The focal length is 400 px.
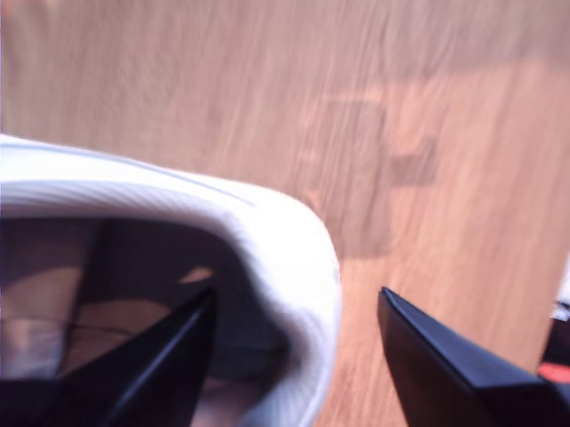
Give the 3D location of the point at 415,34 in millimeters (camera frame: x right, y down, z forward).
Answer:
(57, -83, 187)

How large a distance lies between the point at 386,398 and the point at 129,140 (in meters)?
0.171

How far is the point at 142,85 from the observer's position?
0.185 metres

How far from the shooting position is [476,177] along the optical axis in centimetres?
19.1

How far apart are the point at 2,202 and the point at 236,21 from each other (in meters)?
0.130

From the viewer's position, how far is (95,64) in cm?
18.4

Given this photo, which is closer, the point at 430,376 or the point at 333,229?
the point at 430,376

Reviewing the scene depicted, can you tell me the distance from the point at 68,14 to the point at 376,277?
0.608ft

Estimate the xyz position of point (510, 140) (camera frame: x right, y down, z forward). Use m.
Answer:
(0.103, -0.034, 0.190)

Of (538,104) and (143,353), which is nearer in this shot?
(143,353)

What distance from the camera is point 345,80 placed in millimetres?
187

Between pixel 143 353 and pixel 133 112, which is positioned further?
pixel 133 112

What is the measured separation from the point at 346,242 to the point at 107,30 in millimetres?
145

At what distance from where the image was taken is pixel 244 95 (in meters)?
0.187

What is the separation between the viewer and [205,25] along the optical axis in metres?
0.185

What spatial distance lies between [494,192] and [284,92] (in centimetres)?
10.9

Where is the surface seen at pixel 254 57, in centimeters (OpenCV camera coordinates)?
(-1.6, -7.2, 18.6)

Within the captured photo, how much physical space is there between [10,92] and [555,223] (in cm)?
25.8

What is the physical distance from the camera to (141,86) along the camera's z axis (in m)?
0.185

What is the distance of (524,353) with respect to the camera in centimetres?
19.5

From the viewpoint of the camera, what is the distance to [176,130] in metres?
0.186
